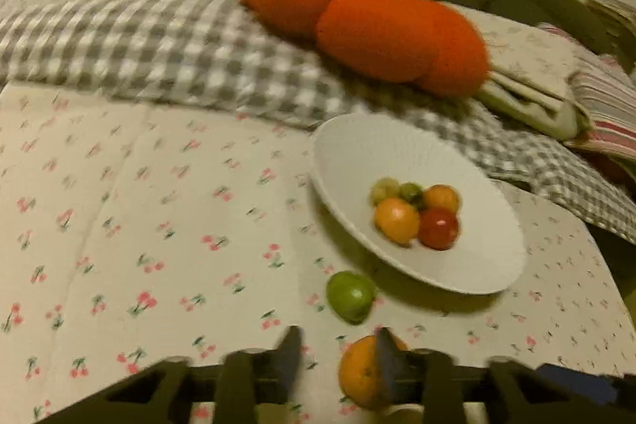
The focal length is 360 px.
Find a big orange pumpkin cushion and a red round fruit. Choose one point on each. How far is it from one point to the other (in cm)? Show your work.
Big orange pumpkin cushion: at (390, 34), depth ≈ 30.7 cm
Red round fruit: at (438, 225), depth ≈ 28.1 cm
Difference across the image ≈ 19.6 cm
Depth difference = 30.7 - 28.1 = 2.6 cm
Total distance = √(difference across the image² + depth difference²) = √(19.6² + 2.6²) = 19.8 cm
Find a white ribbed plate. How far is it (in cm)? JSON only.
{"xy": [358, 149], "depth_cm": 31.5}
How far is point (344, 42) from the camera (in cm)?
31.0
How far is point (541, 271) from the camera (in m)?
0.36
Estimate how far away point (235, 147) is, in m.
0.29
